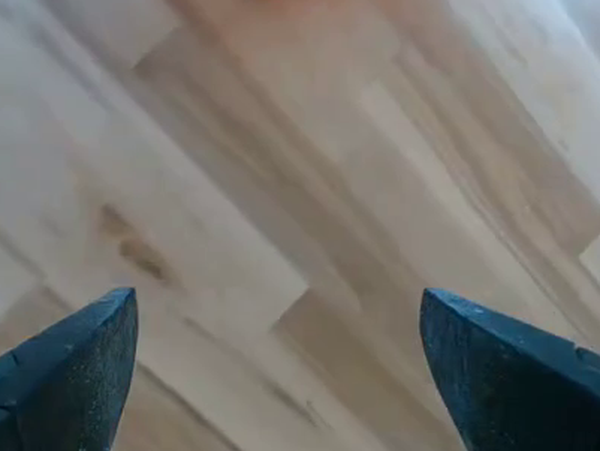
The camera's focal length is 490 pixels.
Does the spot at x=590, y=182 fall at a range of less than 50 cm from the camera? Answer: Yep.
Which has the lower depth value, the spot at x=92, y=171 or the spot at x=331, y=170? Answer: It's the spot at x=92, y=171.
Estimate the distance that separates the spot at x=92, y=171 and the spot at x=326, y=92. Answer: Looks like 12.8 cm.
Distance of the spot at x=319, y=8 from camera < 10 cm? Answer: Nope.
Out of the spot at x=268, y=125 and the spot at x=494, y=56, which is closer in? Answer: Closer: the spot at x=268, y=125
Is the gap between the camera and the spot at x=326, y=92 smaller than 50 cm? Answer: Yep.
